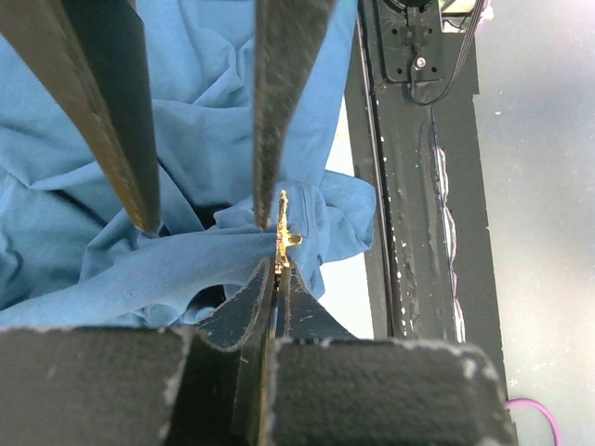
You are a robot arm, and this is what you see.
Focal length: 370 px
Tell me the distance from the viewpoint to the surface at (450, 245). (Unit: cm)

39.1 cm

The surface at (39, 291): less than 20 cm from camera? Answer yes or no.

no

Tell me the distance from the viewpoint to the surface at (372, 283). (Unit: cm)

37.7 cm

